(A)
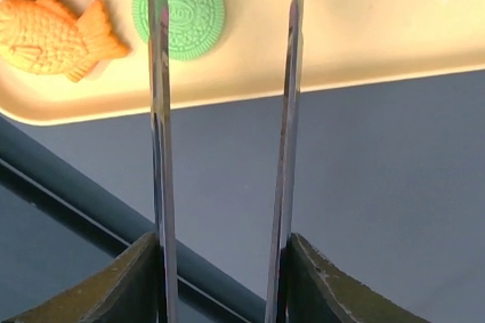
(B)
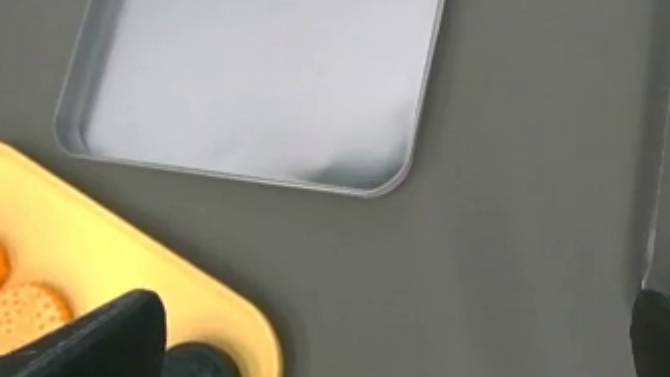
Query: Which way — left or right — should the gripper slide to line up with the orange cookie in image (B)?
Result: left
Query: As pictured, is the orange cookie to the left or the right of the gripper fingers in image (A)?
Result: left
